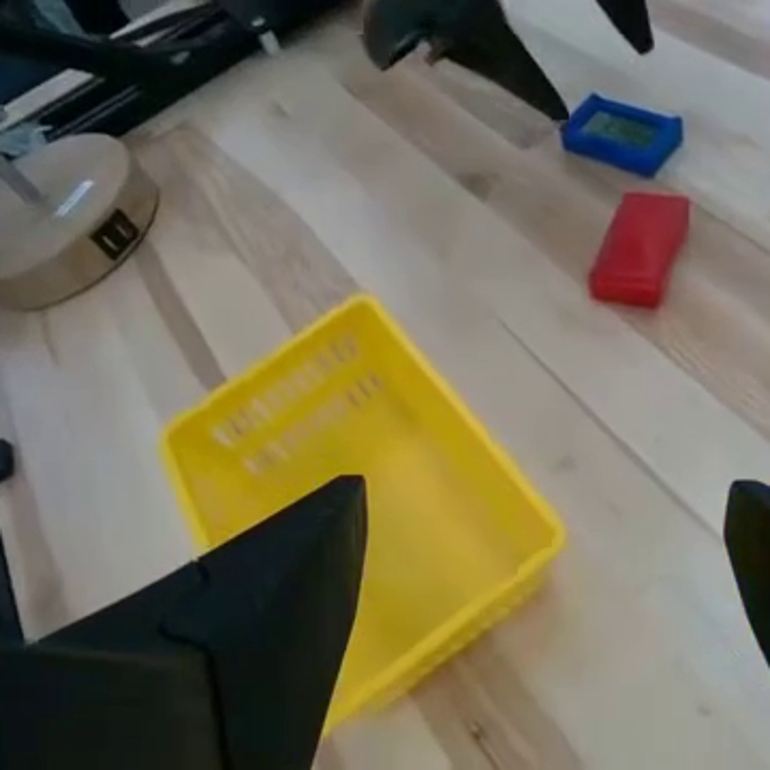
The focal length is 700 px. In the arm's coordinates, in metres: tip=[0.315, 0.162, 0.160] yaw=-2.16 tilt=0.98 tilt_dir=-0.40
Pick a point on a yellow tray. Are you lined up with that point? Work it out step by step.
Yellow tray: pixel (339, 409)
Spot straight below the gripper: (646, 703)
Offset right in the image ~ -0.128 m
Offset up in the image ~ 0.136 m
Image right, in the arm's axes = (cos(yaw), sin(yaw)) = (cos(-2.16), sin(-2.16)) = (-0.556, -0.831)
Image up, in the arm's axes = (-sin(yaw), cos(yaw)) = (0.831, -0.556)
Move = offset right * image right + offset up * image up = -0.128 * (-0.556, -0.831) + 0.136 * (0.831, -0.556) = (0.184, 0.031) m
Goal = tip + move = (0.315, 0.162) + (0.184, 0.031) = (0.499, 0.193) m
Length of the move = sqrt(0.184**2 + 0.031**2) = 0.187 m
Lined up (within 0.02 m)? 0.187 >= 0.02, so no
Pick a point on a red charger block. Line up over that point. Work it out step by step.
Red charger block: pixel (647, 232)
Spot straight below the gripper: (646, 703)
Offset right in the image ~ 0.029 m
Offset up in the image ~ 0.213 m
Image right, in the arm's axes = (cos(yaw), sin(yaw)) = (cos(-2.16), sin(-2.16)) = (-0.556, -0.831)
Image up, in the arm's axes = (-sin(yaw), cos(yaw)) = (0.831, -0.556)
Move = offset right * image right + offset up * image up = 0.029 * (-0.556, -0.831) + 0.213 * (0.831, -0.556) = (0.161, -0.143) m
Goal = tip + move = (0.315, 0.162) + (0.161, -0.143) = (0.476, 0.019) m
Length of the move = sqrt(0.161**2 + (-0.143)**2) = 0.215 m
Lined up before moving (within 0.02 m)? 0.215 >= 0.02, so no
